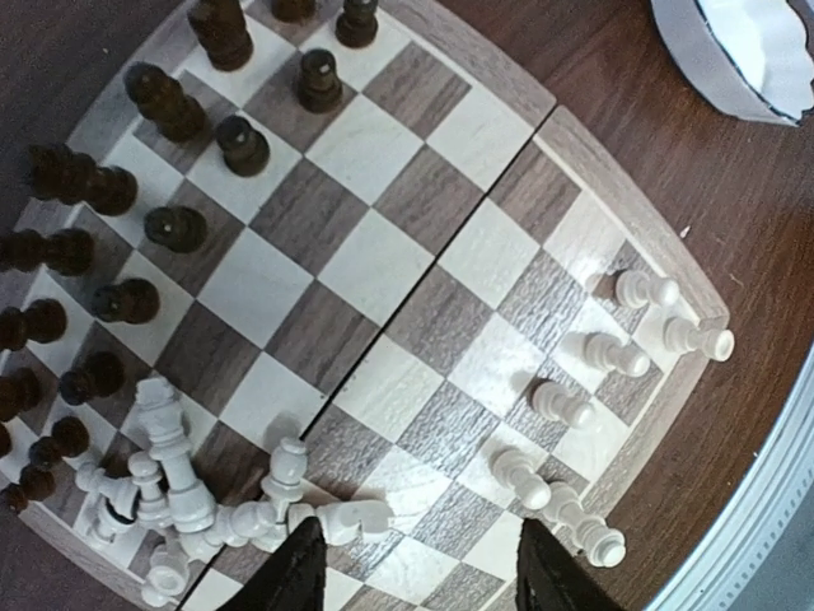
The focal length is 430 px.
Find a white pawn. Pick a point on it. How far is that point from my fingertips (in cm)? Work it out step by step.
Where the fingertips would meet: at (423, 540), depth: about 9.3 cm
White pawn: at (513, 470), depth: about 15.4 cm
Ahead = object depth - fingertip depth = 15.4 - 9.3 = 6.1 cm
Right of the fingertips: about 3.5 cm
Down from the fingertips: about 0.5 cm
Straight-line distance = sqrt(ahead^2 + right^2 + down^2) = sqrt(6.1^2 + 3.5^2 + 0.5^2) = 7.1 cm
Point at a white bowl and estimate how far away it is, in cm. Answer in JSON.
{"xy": [739, 50], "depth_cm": 19.5}
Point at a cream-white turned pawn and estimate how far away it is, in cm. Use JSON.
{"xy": [640, 289], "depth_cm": 15.6}
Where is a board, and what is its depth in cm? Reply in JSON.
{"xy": [383, 292], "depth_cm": 14.6}
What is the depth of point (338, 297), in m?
0.143
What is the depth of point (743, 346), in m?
0.222
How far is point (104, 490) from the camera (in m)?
0.121
